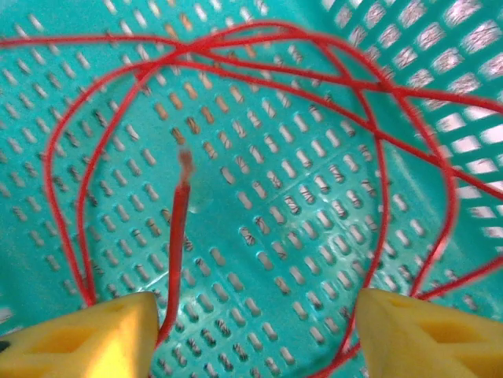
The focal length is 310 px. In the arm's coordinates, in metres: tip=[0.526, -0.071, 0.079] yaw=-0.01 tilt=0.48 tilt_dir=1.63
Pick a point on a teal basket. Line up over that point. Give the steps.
Teal basket: pixel (281, 238)
Going straight down, the gripper lands at: (260, 265)
Offset right in the image: about 0.011 m
Offset up in the image: about 0.014 m
Image right, in the arm's axes = (cos(yaw), sin(yaw)) = (cos(-0.01), sin(-0.01)) = (1.000, -0.010)
Image up, in the arm's axes = (-sin(yaw), cos(yaw)) = (0.010, 1.000)
Move = offset right * image right + offset up * image up = 0.011 * (1.000, -0.010) + 0.014 * (0.010, 1.000) = (0.011, 0.014) m
Target = tip + move = (0.526, -0.071) + (0.011, 0.014) = (0.537, -0.057) m
Length of the move = sqrt(0.011^2 + 0.014^2) = 0.018 m
Lined up before the move (within 0.02 m)? 0.018 < 0.02, so yes
